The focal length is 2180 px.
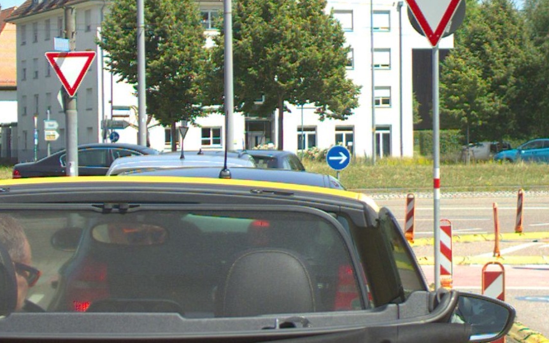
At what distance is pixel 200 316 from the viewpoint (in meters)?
4.65

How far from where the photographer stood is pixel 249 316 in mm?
4647

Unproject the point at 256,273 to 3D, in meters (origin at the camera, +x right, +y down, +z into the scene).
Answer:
(-0.04, 0.22, 4.64)

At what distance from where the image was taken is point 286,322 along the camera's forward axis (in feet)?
15.2

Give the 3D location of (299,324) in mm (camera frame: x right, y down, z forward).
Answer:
(52, 325, 4650)

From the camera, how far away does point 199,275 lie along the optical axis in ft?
15.3

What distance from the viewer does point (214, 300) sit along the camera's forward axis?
15.2 feet

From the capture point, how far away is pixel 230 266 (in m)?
4.67

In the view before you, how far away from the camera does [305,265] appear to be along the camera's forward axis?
465 centimetres

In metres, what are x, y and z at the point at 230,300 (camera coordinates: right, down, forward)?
(-0.09, 0.27, 4.65)

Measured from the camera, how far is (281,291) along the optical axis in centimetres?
465

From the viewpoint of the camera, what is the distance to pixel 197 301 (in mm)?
4650
